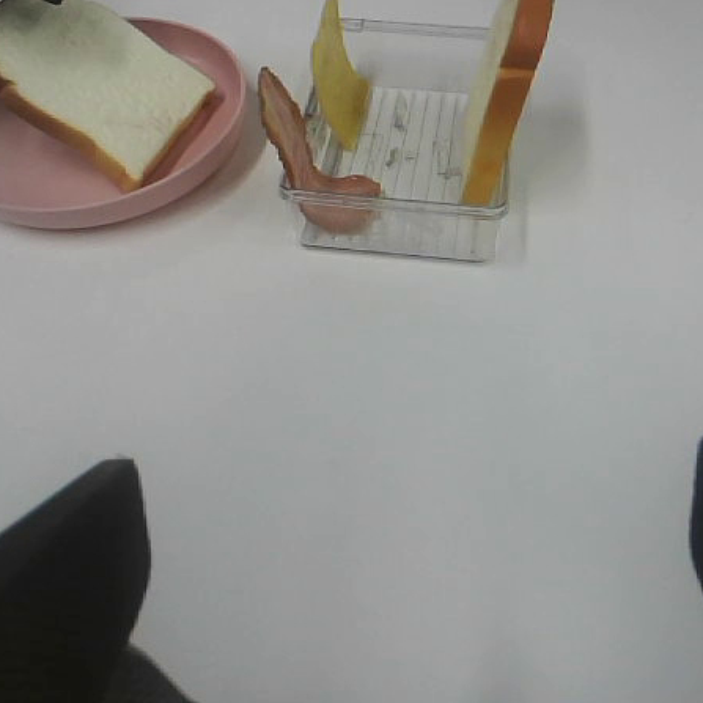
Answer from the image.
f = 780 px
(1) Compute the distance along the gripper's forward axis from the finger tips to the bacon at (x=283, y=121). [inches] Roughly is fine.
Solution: 14
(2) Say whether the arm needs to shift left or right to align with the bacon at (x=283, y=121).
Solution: left
